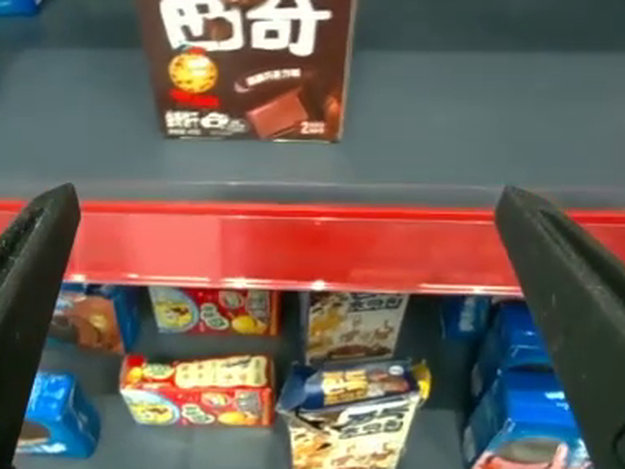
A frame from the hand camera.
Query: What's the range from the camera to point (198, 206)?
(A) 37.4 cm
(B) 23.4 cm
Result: (B)
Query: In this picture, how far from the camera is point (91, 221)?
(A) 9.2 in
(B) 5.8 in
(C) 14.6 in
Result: (A)
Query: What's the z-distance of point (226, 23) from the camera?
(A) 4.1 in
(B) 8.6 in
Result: (B)
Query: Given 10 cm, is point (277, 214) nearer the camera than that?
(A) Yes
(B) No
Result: (B)
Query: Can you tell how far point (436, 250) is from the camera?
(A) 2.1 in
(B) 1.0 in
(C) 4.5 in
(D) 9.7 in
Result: (D)
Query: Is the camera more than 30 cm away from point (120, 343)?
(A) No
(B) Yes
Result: (B)
